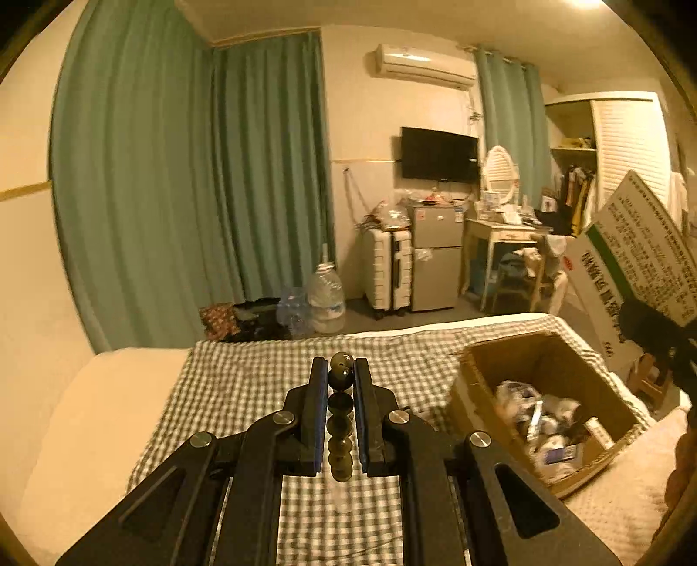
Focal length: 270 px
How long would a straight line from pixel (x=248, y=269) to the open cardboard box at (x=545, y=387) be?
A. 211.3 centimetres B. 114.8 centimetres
A
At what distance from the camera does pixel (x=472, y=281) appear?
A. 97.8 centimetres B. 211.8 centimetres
B
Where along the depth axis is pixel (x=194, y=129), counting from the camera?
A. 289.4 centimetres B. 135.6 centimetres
B
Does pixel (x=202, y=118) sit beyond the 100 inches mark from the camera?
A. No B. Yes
A
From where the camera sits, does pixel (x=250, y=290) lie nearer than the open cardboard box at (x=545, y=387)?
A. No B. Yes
A
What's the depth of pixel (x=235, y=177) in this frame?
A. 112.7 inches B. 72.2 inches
B
